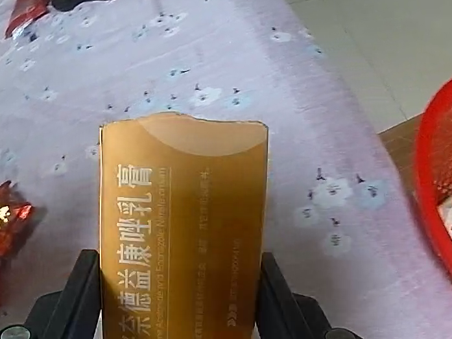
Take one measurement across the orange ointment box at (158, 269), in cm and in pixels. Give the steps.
True size ≈ 4.3 cm
Endpoints: (99, 267), (259, 273)
Size in the image = sqrt((259 - 99)^2 + (273 - 267)^2) = 160 px
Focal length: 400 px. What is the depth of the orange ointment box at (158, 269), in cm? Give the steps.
Depth = focal length * true size / size in the image = 400 * 4.3 / 160 = 10.8 cm
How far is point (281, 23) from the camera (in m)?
0.378
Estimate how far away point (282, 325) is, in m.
0.082
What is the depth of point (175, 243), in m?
0.102
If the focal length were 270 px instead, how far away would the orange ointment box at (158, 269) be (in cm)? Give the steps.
Depth = focal length * true size / size in the image = 270 * 4.3 / 160 = 7.3 cm
